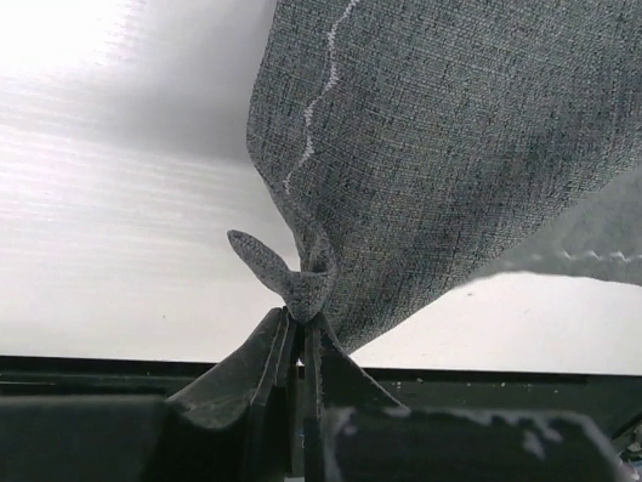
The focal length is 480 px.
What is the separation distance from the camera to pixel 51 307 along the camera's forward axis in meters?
0.22

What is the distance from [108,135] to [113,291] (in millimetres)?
81

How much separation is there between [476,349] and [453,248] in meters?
0.14

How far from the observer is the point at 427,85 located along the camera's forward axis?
17.2cm

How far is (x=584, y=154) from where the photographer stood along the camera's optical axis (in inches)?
7.71

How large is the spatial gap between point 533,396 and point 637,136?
0.24 metres

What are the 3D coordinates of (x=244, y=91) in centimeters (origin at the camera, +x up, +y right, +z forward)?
(5.2, -2.7, 16.8)

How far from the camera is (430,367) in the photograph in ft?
1.01

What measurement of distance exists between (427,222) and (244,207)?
0.07 metres

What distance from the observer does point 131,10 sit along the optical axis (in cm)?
14.6

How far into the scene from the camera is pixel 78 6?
0.469 ft

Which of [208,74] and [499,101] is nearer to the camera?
[208,74]

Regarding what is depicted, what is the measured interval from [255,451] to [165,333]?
0.618ft

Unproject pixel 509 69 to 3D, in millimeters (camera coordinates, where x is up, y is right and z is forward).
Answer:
(63, 69, 177)

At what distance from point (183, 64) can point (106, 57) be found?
2.4 centimetres

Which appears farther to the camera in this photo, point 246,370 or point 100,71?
point 100,71

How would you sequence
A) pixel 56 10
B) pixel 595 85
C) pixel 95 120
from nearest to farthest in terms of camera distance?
pixel 56 10
pixel 95 120
pixel 595 85

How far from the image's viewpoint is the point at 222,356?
0.26 m

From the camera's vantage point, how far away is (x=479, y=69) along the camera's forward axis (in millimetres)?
174

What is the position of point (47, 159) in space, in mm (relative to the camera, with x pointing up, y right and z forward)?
(29, -99, 171)

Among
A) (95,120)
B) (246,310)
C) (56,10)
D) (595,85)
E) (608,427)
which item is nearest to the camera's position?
(56,10)

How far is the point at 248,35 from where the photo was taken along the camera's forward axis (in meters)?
0.16

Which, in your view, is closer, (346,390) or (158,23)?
(346,390)
